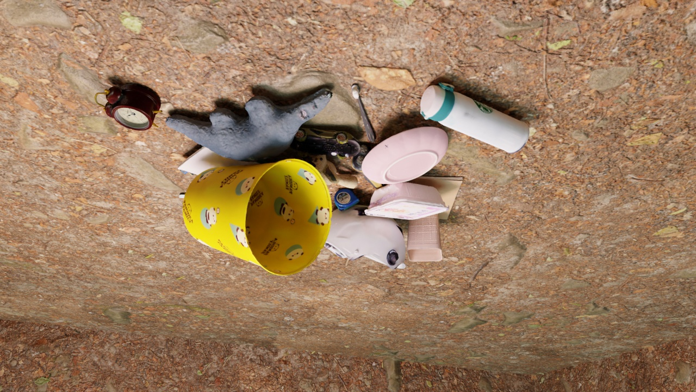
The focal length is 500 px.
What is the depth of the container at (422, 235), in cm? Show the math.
Opposite edges: (424, 217), (424, 261)
Physical span across the view ≈ 11.8 cm
Span in the image = 261 - 217 = 44 px
Depth = focal length · physical span / span in the image = 500 · 11.8 / 44 = 134.1 cm
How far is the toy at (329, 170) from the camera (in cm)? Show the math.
Opposite edges: (308, 157), (354, 188)
Physical span across the view ≈ 12.7 cm
Span in the image = √((354 - 308)² + (188 - 157)²) = 55 px
Depth = focal length · physical span / span in the image = 500 · 12.7 / 55 = 115.5 cm
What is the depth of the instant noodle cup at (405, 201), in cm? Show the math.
Opposite edges: (370, 200), (446, 207)
Physical span across the view ≈ 18.2 cm
Span in the image = √((446 - 370)² + (207 - 200)²) = 76 px
Depth = focal length · physical span / span in the image = 500 · 18.2 / 76 = 119.7 cm
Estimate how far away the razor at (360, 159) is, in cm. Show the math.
Opposite edges: (364, 141), (376, 188)
Physical span across the view ≈ 11.1 cm
Span in the image = √((376 - 364)² + (188 - 141)²) = 49 px
Depth = focal length · physical span / span in the image = 500 · 11.1 / 49 = 113.3 cm
